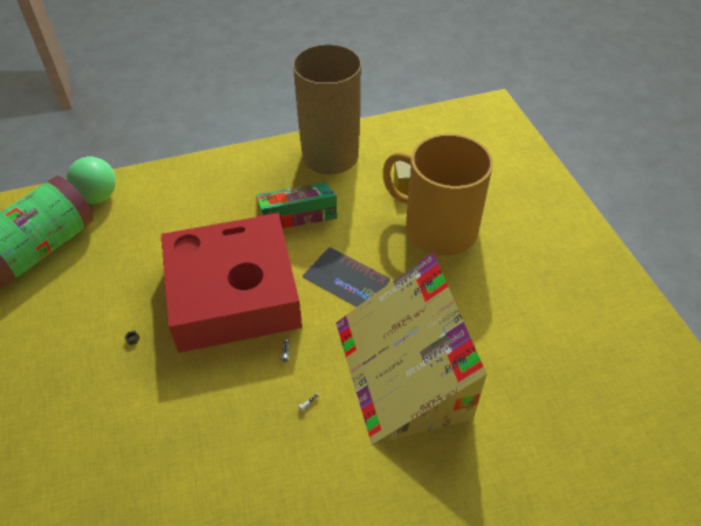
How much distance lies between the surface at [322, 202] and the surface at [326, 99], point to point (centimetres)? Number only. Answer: 11.8
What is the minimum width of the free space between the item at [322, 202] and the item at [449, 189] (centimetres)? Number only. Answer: 5.8
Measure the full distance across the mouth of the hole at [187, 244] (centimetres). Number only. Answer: 2.9
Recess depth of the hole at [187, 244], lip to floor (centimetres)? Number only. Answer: 0.7
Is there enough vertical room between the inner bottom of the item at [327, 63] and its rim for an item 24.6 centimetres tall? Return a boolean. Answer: False
